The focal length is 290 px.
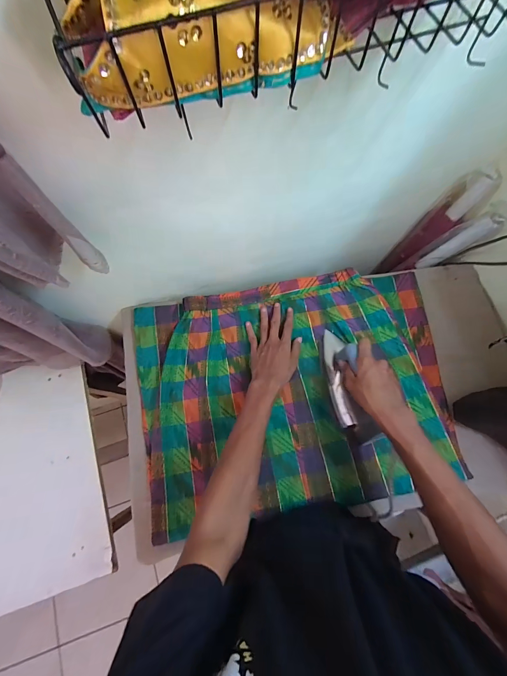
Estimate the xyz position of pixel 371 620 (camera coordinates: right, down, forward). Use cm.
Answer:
(9.6, 22.8, 23.8)

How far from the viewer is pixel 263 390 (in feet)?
1.641

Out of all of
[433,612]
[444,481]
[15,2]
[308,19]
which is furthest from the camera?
[444,481]

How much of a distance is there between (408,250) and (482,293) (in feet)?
0.639

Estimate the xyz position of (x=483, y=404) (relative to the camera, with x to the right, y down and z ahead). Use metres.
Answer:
(0.445, 0.129, 0.570)

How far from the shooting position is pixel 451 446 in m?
0.547

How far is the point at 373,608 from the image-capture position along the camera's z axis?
0.837 feet

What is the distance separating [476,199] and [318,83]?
0.458 m

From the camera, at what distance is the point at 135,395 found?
57.8 centimetres

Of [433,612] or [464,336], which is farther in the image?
[464,336]

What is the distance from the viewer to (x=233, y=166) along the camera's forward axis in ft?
1.321

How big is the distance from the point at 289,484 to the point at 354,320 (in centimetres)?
34.8

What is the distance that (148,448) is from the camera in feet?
1.769

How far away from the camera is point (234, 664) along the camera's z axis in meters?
0.213

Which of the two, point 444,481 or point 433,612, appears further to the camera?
point 444,481

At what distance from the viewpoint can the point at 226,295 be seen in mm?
633

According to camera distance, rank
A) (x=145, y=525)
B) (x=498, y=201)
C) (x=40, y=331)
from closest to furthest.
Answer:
1. (x=40, y=331)
2. (x=145, y=525)
3. (x=498, y=201)

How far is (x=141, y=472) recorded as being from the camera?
0.547 m

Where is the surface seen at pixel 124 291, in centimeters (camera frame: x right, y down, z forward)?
(-26.6, -9.6, 60.5)

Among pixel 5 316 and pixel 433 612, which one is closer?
pixel 433 612

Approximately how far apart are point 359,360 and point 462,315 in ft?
1.041

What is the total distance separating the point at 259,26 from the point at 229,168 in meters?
0.245

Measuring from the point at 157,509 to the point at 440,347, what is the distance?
0.657 meters
